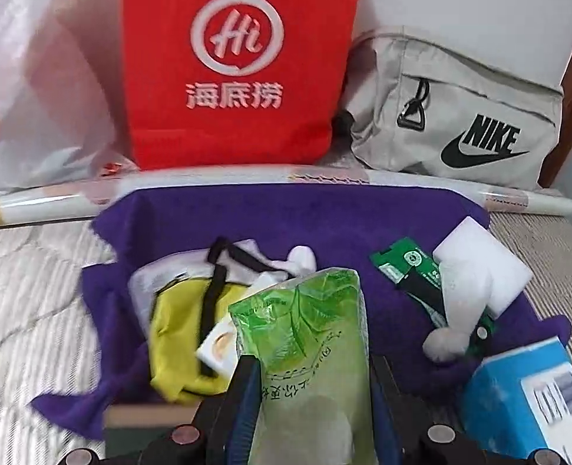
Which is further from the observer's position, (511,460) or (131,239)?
(131,239)

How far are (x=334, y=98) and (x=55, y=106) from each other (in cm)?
28.6

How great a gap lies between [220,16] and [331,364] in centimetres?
31.6

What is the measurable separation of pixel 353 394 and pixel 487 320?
225 mm

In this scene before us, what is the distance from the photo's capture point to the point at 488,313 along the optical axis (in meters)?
0.263

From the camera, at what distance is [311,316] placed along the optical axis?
0.119 meters

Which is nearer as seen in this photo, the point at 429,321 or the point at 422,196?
the point at 429,321

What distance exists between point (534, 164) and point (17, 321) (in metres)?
0.623

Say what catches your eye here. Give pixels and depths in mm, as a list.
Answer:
- purple cloth (318,224): 338 mm
- grey Nike bag (459,124): 378 mm
- white sponge block (486,266): 266 mm
- green tissue pack (306,383): 104 mm
- red paper bag (241,59): 325 mm
- yellow pouch (177,330): 188 mm

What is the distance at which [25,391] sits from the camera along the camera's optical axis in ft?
0.634

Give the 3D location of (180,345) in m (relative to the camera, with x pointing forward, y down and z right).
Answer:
(0.184, 0.060, -0.058)

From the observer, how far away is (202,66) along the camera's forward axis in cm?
32.5

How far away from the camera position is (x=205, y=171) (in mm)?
339

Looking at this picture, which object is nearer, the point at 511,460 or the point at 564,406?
the point at 511,460

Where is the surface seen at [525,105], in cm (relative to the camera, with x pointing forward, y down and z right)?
(39.1, -18.3, 31.7)

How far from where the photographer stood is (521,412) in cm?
16.3

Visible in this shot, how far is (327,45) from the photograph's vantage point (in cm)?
32.9

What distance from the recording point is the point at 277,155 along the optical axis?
15.90 inches
